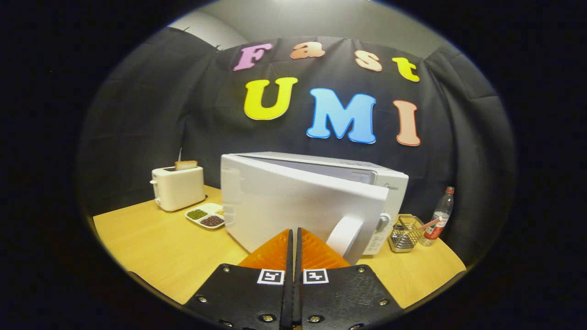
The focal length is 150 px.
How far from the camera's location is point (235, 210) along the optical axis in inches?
9.87

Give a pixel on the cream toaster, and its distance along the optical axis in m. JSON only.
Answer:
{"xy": [179, 187], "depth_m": 0.420}

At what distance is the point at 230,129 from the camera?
74.6cm

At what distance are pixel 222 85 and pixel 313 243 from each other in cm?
108.5

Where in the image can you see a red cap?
[450,190]

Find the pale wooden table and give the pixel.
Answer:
[151, 247]

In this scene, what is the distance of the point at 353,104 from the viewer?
632 millimetres

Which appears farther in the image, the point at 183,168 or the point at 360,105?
the point at 360,105

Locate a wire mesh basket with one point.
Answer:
(406,233)

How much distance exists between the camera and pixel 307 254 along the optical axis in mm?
96

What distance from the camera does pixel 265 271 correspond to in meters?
0.066

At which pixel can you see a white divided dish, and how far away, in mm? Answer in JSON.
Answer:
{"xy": [206, 215], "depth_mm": 413}

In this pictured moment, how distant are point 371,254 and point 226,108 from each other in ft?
3.234

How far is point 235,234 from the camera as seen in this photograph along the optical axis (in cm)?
27.7

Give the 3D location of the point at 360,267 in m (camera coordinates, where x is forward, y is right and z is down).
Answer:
(0.066, 0.037, 0.066)

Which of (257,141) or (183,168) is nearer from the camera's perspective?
(183,168)

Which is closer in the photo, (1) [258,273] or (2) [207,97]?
(1) [258,273]

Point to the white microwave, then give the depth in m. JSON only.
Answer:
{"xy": [390, 183], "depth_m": 0.210}

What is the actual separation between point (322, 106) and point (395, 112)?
0.385 meters

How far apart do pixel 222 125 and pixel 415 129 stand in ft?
3.493

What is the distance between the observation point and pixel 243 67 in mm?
730

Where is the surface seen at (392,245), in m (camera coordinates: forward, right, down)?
(0.281, 0.240, 0.219)

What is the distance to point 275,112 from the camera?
2.306ft
